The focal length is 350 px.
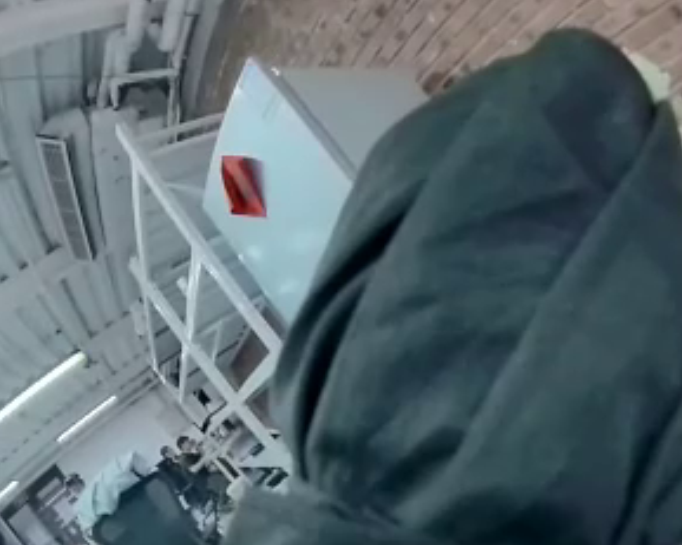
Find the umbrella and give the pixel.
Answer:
(513,355)

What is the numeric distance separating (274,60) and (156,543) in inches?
90.12

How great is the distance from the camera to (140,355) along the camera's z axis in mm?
4275

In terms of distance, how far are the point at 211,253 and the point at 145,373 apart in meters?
4.136

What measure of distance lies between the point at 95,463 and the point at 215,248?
425.5 cm

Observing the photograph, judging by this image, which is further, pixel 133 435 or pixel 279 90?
pixel 133 435

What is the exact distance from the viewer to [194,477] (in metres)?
3.802

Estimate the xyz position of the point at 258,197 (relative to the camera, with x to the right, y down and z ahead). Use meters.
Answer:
(-0.195, -0.182, 0.875)

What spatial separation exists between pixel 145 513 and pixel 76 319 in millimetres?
2701

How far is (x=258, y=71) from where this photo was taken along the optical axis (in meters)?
0.724

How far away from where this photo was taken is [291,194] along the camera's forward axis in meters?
0.803

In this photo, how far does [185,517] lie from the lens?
1512 millimetres

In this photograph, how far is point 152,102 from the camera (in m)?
1.892

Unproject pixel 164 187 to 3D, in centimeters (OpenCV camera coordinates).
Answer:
(-55.9, -28.5, 113.4)

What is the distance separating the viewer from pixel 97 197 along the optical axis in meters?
2.128

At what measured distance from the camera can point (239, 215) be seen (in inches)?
35.84

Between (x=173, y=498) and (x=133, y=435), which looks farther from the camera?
(x=133, y=435)

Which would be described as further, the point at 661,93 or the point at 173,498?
the point at 173,498
